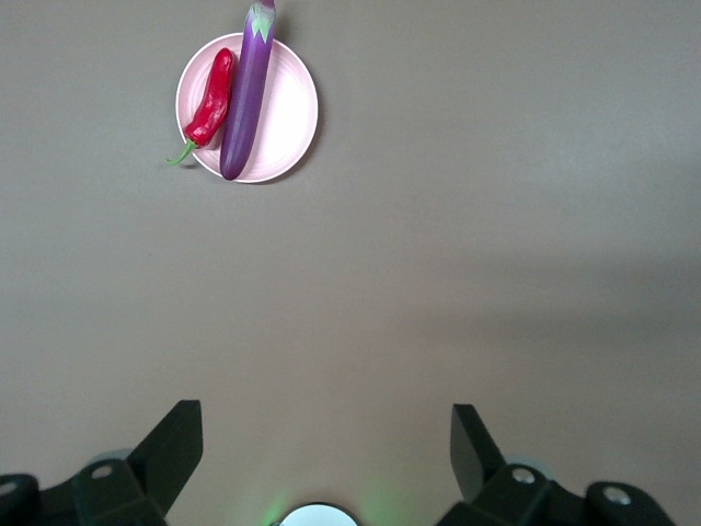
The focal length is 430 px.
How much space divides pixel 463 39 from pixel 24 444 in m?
0.938

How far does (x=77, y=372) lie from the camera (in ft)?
2.234

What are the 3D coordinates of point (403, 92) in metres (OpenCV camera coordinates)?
(0.070, -0.245, 0.593)

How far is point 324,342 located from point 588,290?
40.4 cm

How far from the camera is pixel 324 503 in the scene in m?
0.705

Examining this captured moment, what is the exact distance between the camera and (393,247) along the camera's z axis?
24.76 inches

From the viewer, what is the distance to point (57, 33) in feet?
1.951

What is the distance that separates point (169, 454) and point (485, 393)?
0.615 metres

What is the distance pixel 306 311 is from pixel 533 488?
563mm

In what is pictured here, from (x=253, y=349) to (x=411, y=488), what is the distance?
34.6cm

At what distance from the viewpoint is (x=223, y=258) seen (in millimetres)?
641

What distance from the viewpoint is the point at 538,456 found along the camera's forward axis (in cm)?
67.7

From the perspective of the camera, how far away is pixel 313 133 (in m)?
0.581

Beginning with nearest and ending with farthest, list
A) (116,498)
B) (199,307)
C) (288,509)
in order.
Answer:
(116,498) → (199,307) → (288,509)

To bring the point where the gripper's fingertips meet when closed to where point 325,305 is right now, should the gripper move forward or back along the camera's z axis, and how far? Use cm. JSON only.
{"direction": "forward", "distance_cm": 48.3}

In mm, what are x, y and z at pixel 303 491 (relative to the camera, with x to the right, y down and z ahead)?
(-83, 373, 703)

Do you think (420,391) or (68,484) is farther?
(420,391)

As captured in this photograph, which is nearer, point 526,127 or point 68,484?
point 68,484

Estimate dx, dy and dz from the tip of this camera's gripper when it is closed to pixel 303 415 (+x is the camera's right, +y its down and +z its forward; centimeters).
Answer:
(-7.0, 17.5, 51.5)

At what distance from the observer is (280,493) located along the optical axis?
70.6 centimetres

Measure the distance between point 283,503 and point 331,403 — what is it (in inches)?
7.92

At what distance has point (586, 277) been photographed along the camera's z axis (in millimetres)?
626

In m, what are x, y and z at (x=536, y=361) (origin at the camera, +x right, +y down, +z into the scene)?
(0.280, 0.144, 0.650)

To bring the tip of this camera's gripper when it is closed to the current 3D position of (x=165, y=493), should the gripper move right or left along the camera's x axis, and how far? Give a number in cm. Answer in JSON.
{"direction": "left", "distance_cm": 4.5}

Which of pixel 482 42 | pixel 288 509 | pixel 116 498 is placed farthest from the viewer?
pixel 288 509

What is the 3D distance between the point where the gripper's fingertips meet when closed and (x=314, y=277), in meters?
0.481
